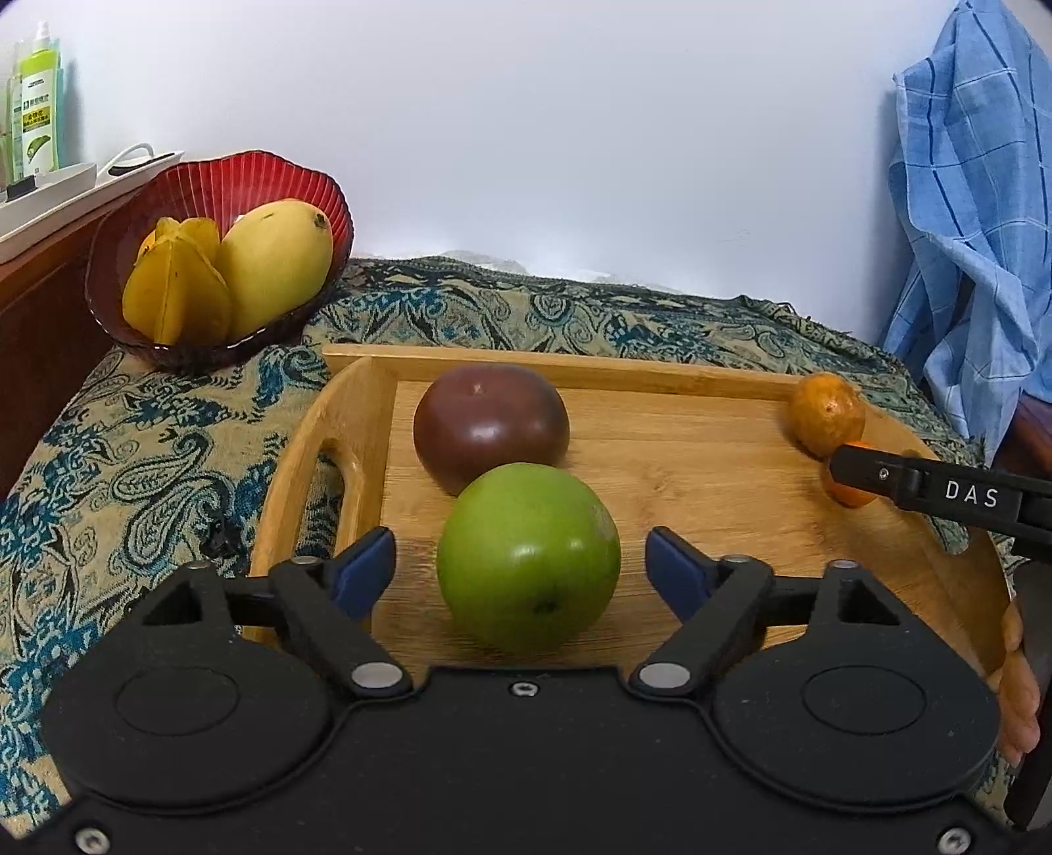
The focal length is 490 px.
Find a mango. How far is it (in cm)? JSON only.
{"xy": [273, 262], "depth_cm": 26.3}
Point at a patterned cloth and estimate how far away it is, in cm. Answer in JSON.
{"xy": [130, 474], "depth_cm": 19.5}
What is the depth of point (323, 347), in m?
0.252
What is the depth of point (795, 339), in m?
0.451
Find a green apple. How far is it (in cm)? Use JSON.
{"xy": [528, 577], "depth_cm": 11.9}
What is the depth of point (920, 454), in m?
0.240
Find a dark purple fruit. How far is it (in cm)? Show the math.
Position in the image: (488, 428)
Edge pixels: (414, 442), (561, 400)
Span in the image = sqrt((561 - 414)**2 + (442 - 400)**2) = 153 px
Actual span ~ 6.3 cm
Depth = focal length * actual span / span in the image = 490 * 6.3 / 153 = 20.2 cm
